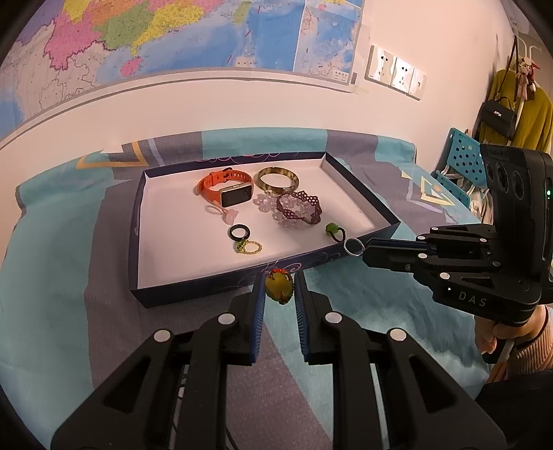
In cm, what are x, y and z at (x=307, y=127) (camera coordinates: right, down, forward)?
(6.5, -20.2, 40.5)

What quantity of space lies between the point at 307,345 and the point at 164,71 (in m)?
0.373

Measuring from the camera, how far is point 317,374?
0.444 ft

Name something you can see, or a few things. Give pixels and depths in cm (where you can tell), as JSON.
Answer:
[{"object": "purple beaded bracelet", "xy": [299, 206]}, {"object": "green-stone ring", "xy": [248, 247]}, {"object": "bangle", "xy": [278, 178]}, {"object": "yellow-green pendant", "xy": [278, 286], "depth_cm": 11.9}, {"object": "bedspread", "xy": [62, 277]}, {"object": "silver ring", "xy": [352, 247]}]

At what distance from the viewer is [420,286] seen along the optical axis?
0.206m

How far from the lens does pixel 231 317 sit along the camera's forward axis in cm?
8.0

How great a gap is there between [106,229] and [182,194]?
0.372ft

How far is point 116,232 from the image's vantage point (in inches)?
7.87

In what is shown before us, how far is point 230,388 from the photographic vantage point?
0.120 metres

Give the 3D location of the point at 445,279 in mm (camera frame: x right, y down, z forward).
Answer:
(102, 33, 96)

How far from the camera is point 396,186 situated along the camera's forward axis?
370 millimetres

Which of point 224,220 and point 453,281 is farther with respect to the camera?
point 224,220

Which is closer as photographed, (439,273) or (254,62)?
(439,273)

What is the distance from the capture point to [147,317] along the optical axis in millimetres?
145

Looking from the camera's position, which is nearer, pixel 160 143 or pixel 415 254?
pixel 415 254

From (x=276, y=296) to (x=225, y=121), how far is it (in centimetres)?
32.3

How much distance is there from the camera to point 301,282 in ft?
0.352

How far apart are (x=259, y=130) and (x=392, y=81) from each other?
0.363 m
